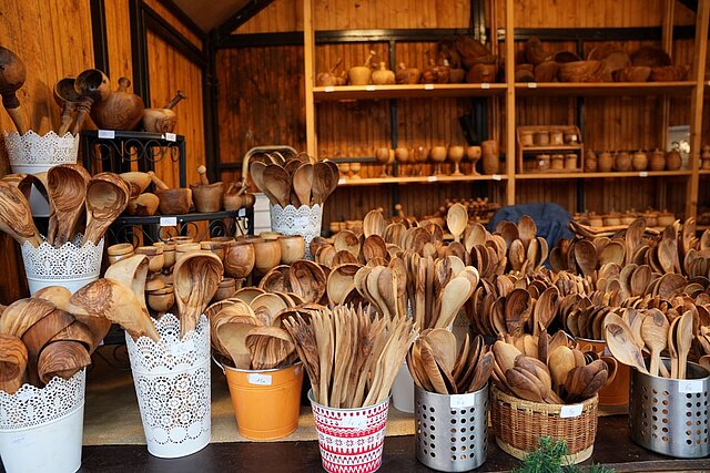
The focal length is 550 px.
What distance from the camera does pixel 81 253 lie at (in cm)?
115

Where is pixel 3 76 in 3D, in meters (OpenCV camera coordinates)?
(-0.84, -0.38, 1.31)

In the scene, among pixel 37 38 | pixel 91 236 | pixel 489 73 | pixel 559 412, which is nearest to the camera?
pixel 559 412

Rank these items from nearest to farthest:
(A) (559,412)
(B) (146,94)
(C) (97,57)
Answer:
(A) (559,412), (C) (97,57), (B) (146,94)

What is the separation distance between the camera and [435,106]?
13.9ft

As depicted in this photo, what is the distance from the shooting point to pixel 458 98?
4.22 metres

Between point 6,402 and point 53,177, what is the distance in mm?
440

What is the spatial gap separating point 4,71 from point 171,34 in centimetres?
221

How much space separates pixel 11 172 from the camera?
61.9 inches

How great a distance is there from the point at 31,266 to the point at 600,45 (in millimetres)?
4353

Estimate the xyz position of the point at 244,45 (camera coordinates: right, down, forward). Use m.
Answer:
(-0.85, -1.47, 4.21)

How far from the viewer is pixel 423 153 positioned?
386 centimetres

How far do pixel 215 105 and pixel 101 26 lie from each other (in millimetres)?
1819

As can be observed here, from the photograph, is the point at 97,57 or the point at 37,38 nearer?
the point at 37,38

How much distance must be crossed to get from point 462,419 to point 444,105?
369cm

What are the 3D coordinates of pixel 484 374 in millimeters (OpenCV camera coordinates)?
(195, 209, 822)

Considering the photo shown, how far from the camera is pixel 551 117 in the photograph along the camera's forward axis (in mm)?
4289

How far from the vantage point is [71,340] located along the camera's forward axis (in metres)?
0.80

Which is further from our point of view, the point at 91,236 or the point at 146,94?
the point at 146,94

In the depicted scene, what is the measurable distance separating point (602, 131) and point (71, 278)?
4.21 m

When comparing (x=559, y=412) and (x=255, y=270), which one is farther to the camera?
(x=255, y=270)

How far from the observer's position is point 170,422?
0.91 metres

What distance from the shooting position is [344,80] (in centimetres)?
366
